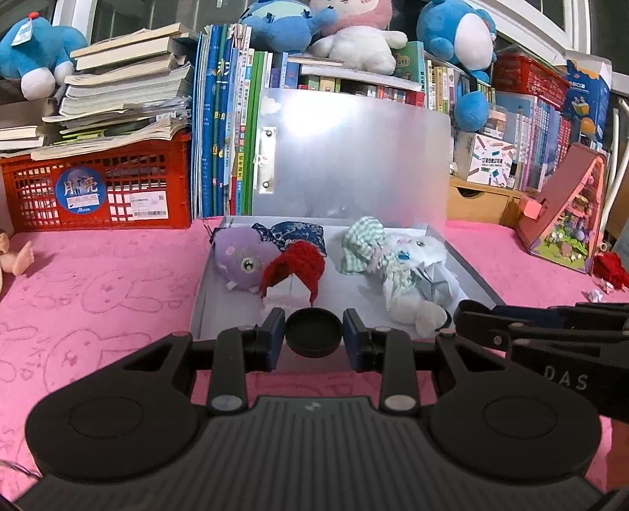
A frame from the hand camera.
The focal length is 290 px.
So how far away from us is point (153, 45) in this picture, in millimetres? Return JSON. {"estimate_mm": 267}
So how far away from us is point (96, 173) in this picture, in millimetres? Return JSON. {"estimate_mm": 338}
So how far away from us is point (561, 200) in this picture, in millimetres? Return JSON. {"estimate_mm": 403}
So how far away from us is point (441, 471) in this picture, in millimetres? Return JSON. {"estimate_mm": 37}
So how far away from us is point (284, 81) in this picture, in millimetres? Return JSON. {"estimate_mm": 382}
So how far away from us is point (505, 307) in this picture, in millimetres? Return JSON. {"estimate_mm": 170}
